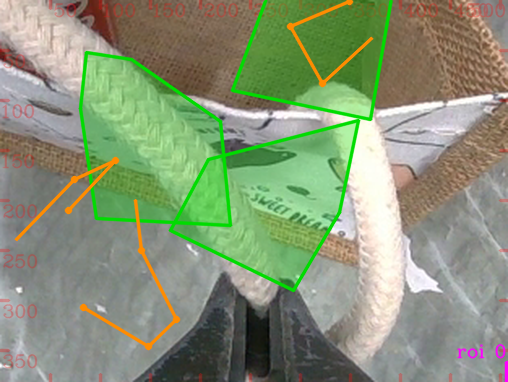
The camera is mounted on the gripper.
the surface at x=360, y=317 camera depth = 0.139 m.
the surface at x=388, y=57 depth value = 0.222 m.
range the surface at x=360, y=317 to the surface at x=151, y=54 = 0.204 m.
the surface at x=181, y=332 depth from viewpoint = 0.278 m.
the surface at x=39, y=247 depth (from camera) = 0.282 m.
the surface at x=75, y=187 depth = 0.290 m.
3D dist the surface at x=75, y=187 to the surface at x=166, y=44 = 0.081 m.
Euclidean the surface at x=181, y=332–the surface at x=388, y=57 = 0.145 m.
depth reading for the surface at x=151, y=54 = 0.306 m.
